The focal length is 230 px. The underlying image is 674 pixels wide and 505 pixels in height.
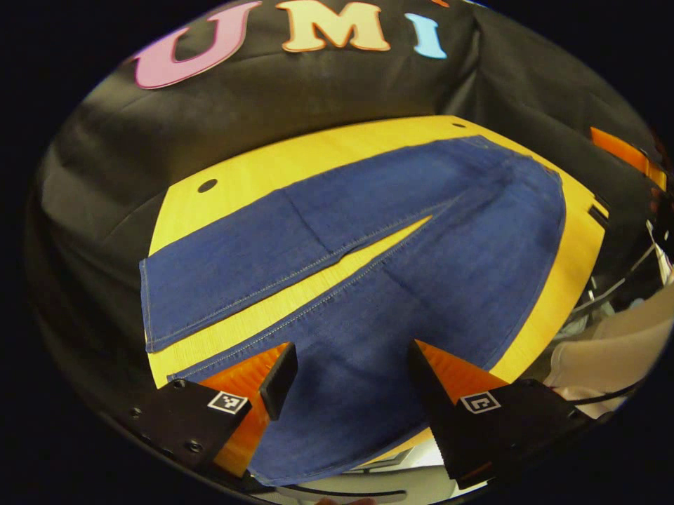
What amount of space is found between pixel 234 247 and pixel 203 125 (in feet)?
1.42

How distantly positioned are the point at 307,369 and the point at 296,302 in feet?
0.26

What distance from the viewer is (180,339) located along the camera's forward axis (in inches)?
8.04

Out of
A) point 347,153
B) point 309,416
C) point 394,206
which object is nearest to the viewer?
point 309,416

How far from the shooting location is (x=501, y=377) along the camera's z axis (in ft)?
0.43

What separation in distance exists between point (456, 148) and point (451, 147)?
13 mm

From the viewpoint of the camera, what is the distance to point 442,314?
19.1 centimetres

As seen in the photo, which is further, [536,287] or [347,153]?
[347,153]

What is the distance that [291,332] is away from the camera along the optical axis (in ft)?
0.66

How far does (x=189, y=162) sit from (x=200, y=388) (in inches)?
24.70

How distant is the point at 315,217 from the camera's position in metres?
0.31

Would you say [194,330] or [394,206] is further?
[394,206]

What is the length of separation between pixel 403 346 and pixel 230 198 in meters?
0.39

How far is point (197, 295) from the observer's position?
0.794 ft

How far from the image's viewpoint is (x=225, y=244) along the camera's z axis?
0.29 metres

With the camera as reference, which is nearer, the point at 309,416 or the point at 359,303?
the point at 309,416

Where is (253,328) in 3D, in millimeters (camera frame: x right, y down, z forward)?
(-88, 89, 211)

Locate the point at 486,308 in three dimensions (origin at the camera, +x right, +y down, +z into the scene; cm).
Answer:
(15.1, 6.5, 18.5)

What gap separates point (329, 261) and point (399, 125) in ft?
1.95

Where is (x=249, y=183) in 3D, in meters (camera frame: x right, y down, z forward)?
(-0.174, -0.155, 0.402)

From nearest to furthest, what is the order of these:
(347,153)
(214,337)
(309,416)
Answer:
(309,416) < (214,337) < (347,153)

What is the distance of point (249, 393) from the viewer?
7.8 cm

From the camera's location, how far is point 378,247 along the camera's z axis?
26.4 cm
